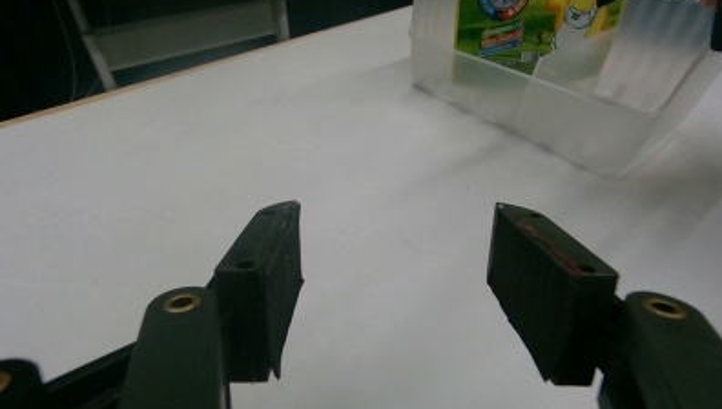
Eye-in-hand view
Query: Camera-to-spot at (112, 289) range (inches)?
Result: roughly 8.5 inches
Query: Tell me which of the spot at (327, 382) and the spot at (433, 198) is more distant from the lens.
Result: the spot at (433, 198)
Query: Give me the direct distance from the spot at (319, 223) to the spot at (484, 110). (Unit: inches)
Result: roughly 7.4 inches
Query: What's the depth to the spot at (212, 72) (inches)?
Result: roughly 16.9 inches
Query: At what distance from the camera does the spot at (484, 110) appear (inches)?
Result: roughly 13.6 inches
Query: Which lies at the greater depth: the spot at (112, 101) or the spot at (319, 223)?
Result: the spot at (112, 101)
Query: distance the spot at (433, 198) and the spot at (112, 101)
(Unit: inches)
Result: roughly 12.8 inches
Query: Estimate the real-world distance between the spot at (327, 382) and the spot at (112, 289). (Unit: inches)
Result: roughly 5.2 inches
